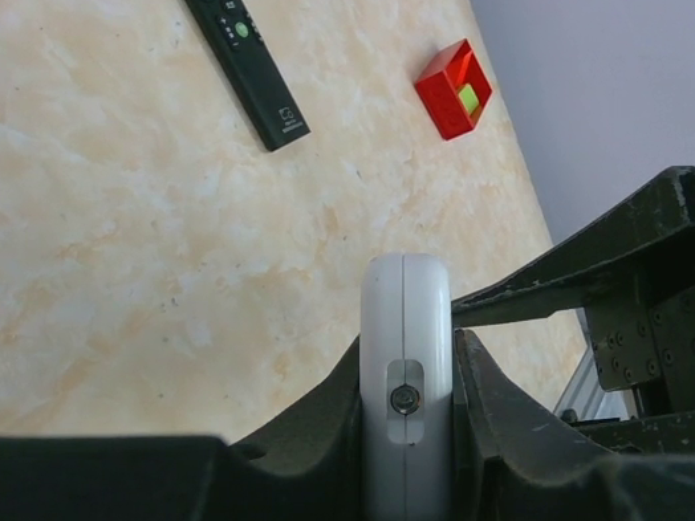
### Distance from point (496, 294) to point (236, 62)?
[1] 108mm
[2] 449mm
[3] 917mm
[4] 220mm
4

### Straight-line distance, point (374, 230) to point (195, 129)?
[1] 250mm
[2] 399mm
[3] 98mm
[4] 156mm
4

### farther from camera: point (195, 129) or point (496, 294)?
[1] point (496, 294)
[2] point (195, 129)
2

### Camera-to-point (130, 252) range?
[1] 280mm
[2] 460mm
1

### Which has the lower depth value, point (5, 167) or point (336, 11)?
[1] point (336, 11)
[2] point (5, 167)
2

